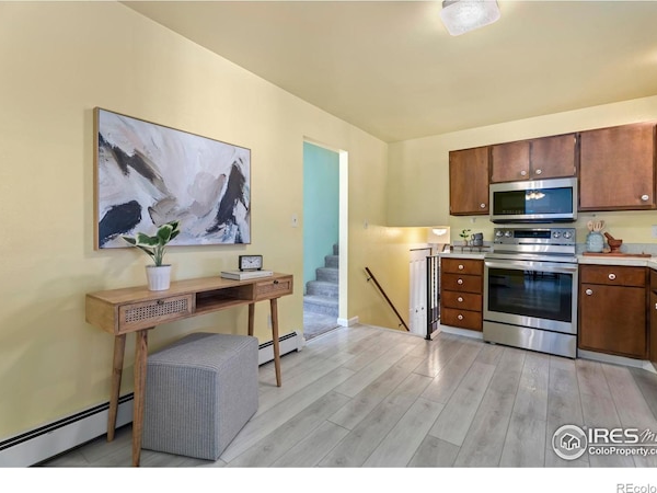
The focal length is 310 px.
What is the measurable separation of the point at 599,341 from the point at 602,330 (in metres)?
0.10

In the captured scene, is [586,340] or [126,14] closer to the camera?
[126,14]

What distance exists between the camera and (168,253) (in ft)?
6.81

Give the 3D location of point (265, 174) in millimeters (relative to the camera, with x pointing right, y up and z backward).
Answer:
(-554, 633, -2744)

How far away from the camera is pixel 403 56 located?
2266mm

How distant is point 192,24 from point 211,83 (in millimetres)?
381

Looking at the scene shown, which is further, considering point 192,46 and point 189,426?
point 192,46

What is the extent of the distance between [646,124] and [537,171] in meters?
0.89

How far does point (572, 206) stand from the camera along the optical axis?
301cm

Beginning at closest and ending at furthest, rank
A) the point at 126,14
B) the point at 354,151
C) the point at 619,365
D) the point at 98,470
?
the point at 98,470 < the point at 126,14 < the point at 619,365 < the point at 354,151

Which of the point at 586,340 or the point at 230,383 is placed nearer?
the point at 230,383

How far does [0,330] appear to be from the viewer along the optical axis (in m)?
1.46

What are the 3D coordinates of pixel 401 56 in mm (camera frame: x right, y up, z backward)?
(539, 1402, -2266)

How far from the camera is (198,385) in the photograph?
1.57 m

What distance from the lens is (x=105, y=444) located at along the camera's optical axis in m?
1.71

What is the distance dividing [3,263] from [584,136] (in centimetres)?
448

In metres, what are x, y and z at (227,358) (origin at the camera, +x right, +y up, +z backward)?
(-0.54, -0.60, -1.68)

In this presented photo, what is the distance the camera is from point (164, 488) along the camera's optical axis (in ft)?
4.44

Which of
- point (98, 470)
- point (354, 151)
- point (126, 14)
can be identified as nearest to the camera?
point (98, 470)

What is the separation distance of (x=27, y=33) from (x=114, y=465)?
214 cm

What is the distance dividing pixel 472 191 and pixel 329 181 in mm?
2520

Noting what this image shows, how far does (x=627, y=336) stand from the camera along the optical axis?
102 inches

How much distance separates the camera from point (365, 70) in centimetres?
248
